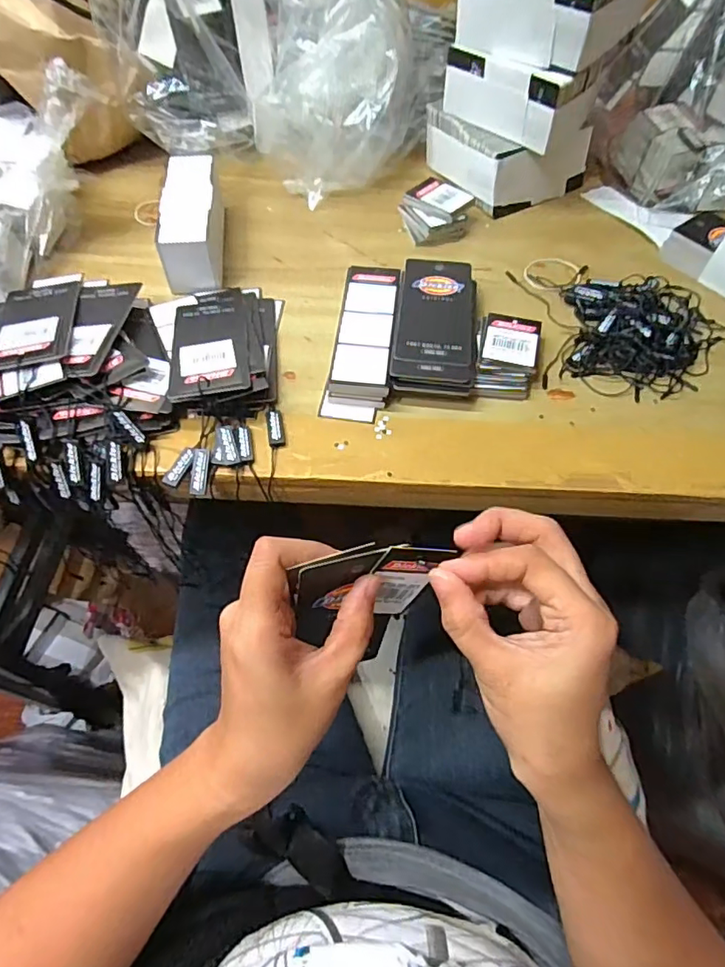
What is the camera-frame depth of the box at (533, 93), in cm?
46.2
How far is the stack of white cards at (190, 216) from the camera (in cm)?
42.4
